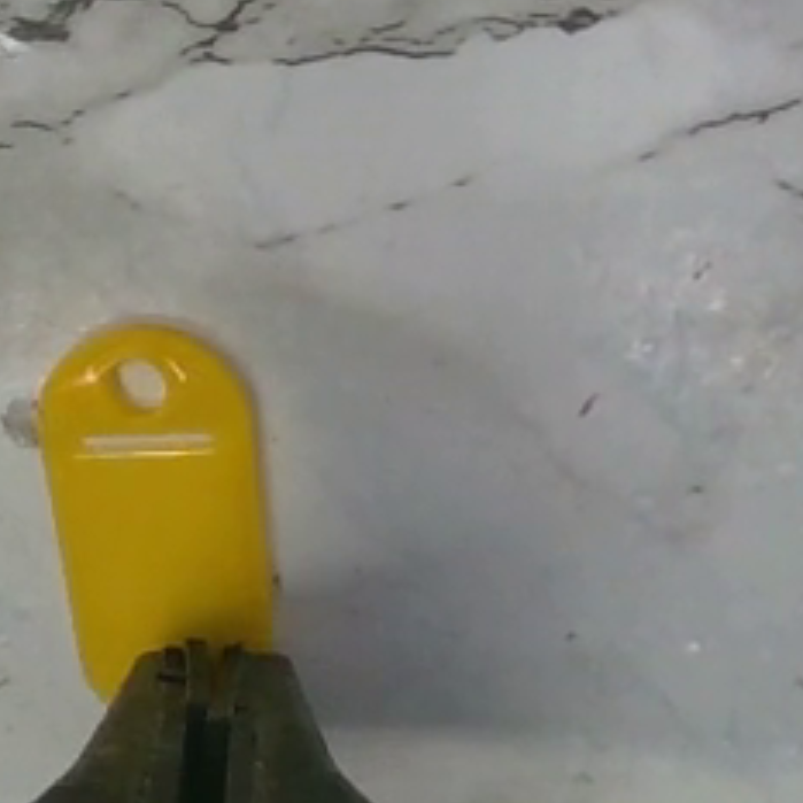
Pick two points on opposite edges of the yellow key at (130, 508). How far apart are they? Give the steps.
Physical size ≈ 2.2 cm
Opposite edges: (58, 522), (258, 485)
Size in pixels = √((258 - 58)² + (522 - 485)²) = 203 px
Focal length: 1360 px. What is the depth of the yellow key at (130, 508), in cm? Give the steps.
Depth = focal length · physical size / size in pixels = 1360 · 2.2 / 203 = 14.7 cm
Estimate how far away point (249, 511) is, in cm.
14.1
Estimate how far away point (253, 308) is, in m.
0.133
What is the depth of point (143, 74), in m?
0.124
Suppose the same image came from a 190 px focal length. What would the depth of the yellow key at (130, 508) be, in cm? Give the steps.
Depth = focal length · physical size / size in pixels = 190 · 2.2 / 203 = 2.1 cm
